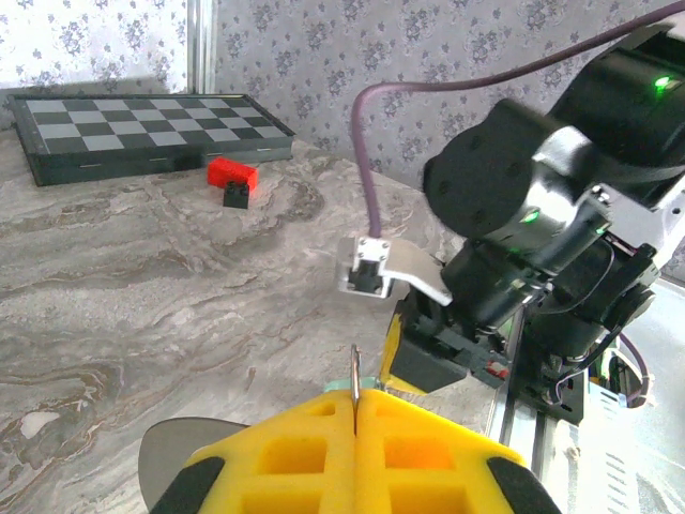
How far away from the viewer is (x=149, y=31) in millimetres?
747

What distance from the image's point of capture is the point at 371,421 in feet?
0.245

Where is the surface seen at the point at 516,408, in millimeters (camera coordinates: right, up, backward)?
(160, -142, -395)

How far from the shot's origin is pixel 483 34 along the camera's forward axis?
641mm

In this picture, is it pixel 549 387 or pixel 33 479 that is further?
pixel 549 387

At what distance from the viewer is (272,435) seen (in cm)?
7.1

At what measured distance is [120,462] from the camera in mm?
279

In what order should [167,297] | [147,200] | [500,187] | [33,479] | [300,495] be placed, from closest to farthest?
[300,495] → [500,187] → [33,479] → [167,297] → [147,200]

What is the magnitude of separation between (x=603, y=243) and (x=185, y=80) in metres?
0.838

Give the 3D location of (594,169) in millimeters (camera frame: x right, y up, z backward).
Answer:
(127, 45, -213)

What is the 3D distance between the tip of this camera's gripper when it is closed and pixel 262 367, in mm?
288

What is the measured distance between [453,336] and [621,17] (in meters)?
0.565

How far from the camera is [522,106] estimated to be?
0.201 metres

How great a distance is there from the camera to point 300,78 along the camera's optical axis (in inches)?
31.66

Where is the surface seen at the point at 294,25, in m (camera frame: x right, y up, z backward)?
(-0.096, 0.425, -0.762)

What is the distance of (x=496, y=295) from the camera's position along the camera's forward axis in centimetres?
26.4

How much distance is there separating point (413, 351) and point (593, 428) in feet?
0.769

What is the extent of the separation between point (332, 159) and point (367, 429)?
2.270 ft

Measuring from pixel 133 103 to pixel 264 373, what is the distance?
1.646ft

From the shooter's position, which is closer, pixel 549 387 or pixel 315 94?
pixel 549 387

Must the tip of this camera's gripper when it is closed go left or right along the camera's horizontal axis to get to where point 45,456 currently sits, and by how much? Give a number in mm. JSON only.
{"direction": "left", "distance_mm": 199}

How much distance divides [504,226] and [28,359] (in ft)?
1.168

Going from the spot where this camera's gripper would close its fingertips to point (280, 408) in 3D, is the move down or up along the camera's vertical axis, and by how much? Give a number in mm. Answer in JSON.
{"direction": "down", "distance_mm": 86}

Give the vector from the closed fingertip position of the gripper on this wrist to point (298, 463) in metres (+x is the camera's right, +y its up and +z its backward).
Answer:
(-0.010, -0.001, 0.020)

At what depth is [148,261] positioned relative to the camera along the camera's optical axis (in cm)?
43.3

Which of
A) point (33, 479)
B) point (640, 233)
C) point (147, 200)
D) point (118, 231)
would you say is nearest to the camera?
point (33, 479)

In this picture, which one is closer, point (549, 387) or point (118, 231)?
point (549, 387)
